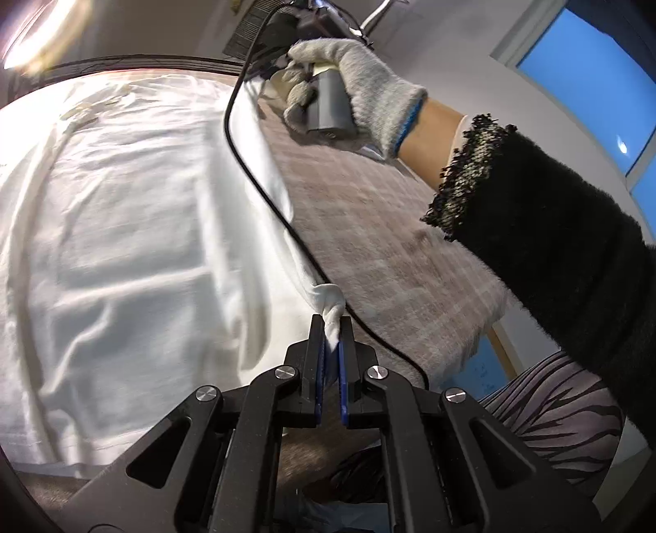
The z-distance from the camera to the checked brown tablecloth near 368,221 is 28.4 centimeters.
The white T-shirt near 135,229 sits 13.8 centimeters from the camera.
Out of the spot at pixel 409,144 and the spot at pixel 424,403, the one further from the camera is the spot at pixel 409,144.
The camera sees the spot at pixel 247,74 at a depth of 24.8 centimeters.
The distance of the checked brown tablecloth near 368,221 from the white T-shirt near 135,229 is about 23.4 centimeters.
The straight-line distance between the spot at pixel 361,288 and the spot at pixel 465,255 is 27.2 centimeters.
